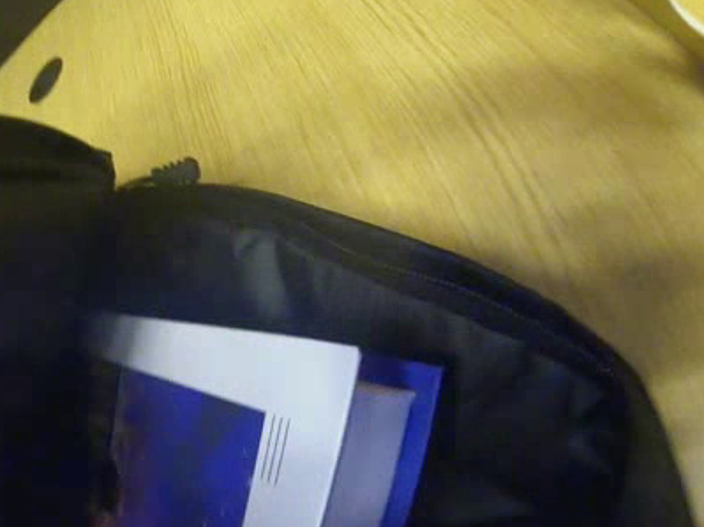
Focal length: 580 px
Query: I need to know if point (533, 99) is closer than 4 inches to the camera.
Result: no
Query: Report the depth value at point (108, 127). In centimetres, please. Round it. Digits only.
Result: 36
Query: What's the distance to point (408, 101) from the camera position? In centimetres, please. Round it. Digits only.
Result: 24
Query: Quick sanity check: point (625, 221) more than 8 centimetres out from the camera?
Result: yes
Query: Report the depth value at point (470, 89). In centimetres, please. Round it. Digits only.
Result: 23
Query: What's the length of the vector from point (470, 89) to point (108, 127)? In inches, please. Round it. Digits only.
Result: 10
